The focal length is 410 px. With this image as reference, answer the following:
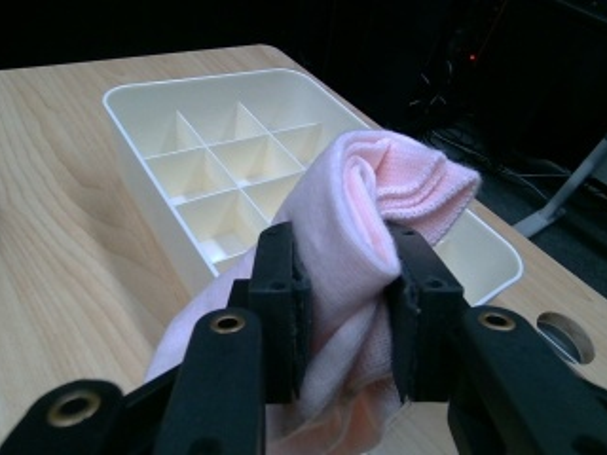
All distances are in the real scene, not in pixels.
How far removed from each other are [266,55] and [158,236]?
393 mm

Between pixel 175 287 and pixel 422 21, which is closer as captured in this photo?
pixel 175 287

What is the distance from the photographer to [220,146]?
34.8 centimetres

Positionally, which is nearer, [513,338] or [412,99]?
[513,338]

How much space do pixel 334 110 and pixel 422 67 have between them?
125.8cm

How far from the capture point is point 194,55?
0.56 meters

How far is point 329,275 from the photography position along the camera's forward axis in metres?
0.09

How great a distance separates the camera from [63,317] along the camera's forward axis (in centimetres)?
26.5

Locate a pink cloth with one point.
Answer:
(374,203)

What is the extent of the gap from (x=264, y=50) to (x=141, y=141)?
33.2cm

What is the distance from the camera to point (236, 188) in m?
0.31

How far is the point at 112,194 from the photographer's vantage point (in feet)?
1.15

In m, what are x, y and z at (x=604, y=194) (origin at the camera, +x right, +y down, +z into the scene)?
(1.168, -0.129, 1.598)

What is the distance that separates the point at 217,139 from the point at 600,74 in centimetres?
151.1

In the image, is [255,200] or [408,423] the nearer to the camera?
[408,423]

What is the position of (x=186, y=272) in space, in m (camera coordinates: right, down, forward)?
(-0.078, 0.030, 0.276)

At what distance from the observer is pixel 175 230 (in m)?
0.26

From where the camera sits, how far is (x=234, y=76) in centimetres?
38.0
